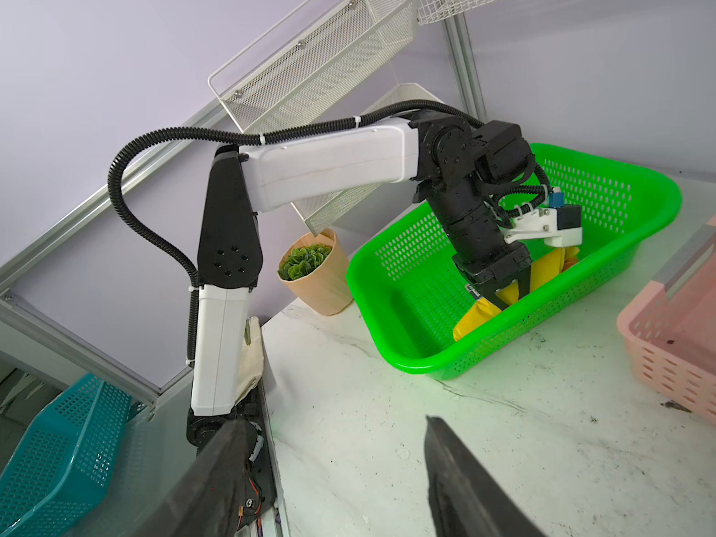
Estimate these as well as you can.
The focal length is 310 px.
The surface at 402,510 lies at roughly 36.1 centimeters from the camera.
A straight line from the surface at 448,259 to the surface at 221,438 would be 53.9 centimeters long.
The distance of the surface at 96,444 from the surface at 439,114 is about 82.4 centimeters.
